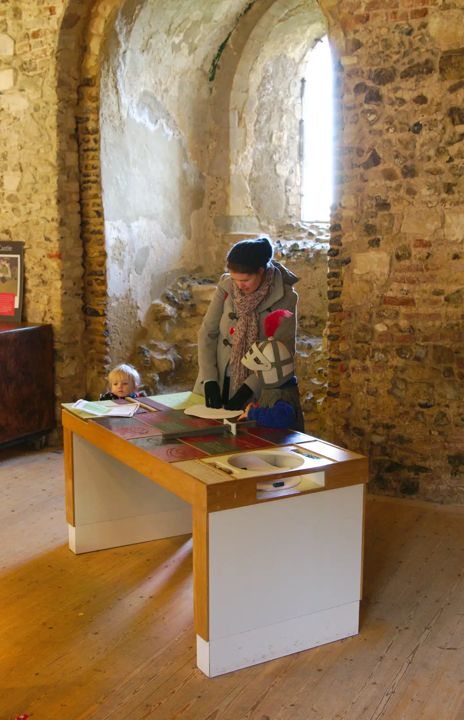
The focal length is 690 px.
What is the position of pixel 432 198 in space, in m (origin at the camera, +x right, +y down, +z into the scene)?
(1.18, -0.95, 4.09)

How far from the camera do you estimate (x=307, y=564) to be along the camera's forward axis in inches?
104

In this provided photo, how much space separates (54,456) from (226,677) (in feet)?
10.2

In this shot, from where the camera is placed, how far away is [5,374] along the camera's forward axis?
5105mm

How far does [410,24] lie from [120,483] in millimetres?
3082

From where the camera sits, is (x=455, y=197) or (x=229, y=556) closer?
(x=229, y=556)

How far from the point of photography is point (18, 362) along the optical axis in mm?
5238

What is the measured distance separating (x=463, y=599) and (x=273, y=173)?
4.43 m

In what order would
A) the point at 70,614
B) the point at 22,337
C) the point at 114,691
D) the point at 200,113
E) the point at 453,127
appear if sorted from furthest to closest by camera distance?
the point at 200,113 → the point at 22,337 → the point at 453,127 → the point at 70,614 → the point at 114,691

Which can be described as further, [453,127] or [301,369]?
[301,369]

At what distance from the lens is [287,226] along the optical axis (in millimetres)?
6551

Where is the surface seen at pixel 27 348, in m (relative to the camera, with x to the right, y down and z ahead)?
(-1.57, -0.09, 5.32)

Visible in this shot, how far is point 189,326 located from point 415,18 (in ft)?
10.1

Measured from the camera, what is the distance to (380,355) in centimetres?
435

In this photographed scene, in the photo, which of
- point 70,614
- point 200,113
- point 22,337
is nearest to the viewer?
point 70,614

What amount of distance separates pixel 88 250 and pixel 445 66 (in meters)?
2.98

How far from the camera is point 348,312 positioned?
4.42 metres

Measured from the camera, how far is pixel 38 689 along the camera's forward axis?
8.08 ft

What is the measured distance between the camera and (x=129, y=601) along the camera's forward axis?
311 cm

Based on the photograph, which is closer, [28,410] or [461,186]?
[461,186]

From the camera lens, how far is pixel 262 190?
6496 millimetres

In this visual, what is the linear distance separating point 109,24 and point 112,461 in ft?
11.3

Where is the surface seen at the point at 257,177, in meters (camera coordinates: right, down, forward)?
(0.24, -1.70, 6.47)
